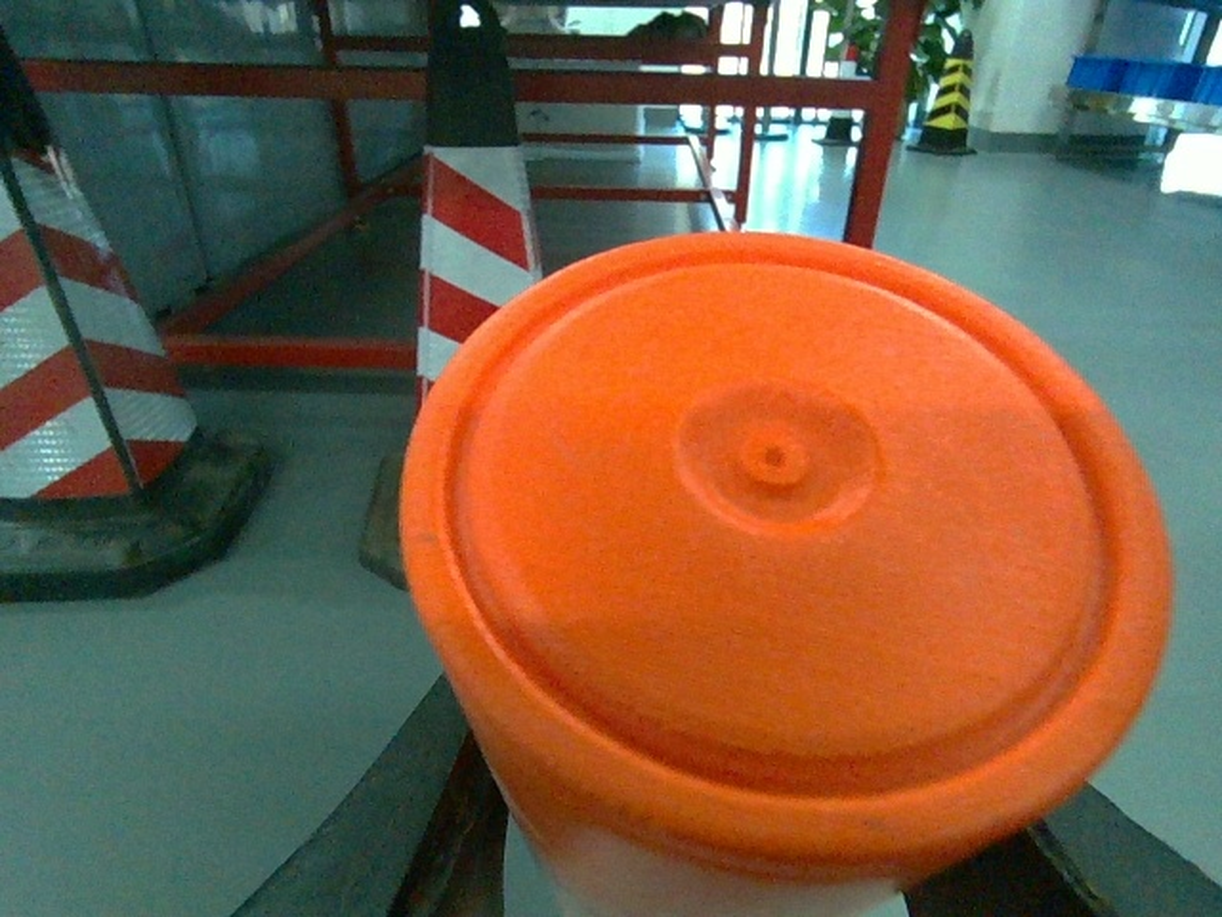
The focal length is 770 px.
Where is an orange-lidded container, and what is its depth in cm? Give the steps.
Pixel: (783, 537)
Edge pixels: (623, 246), (944, 865)
Size in the image = sqrt((944 - 623)**2 + (865 - 246)**2) = 697 px
Physical size ~ 6.0 cm
Distance = focal length * physical size / size in the image = 770 * 6.0 / 697 = 6.6 cm
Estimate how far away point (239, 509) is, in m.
1.06
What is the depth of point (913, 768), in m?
0.06
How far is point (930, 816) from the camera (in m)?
0.06
